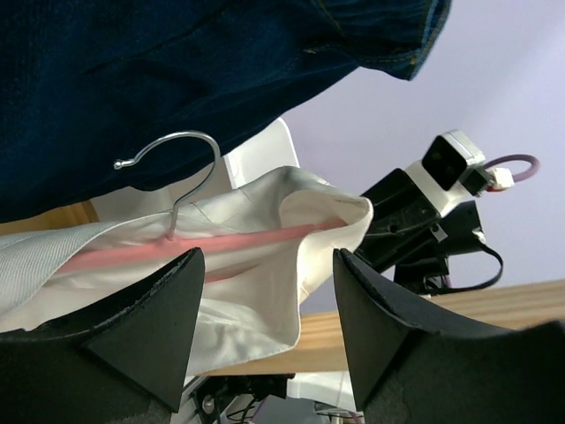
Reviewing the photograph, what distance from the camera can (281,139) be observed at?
2.651ft

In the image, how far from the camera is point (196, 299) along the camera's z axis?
13.7 centimetres

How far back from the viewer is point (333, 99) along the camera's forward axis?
0.80 meters

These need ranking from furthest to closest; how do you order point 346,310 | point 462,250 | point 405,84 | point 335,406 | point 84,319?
point 405,84 > point 335,406 > point 462,250 > point 346,310 > point 84,319

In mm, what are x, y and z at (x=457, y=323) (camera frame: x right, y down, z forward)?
(36, 22, 71)

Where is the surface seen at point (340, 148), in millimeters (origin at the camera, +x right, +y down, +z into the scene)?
(140, -158, 816)

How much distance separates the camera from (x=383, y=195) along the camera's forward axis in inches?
12.82

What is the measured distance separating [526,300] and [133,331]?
0.18 m

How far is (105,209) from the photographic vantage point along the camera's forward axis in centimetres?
52.3

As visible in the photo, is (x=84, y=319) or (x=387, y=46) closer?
(x=84, y=319)

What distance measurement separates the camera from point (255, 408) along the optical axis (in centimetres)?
69.5

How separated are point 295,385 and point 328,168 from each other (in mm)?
486

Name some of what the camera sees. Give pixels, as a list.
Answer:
- hook (189, 135)
- pink bar (221, 242)

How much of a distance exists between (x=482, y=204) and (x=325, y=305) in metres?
0.44

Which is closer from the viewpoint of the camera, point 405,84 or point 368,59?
point 368,59

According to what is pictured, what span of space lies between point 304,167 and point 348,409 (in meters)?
0.54

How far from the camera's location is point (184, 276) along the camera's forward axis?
120 mm

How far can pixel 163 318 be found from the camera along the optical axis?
0.10m
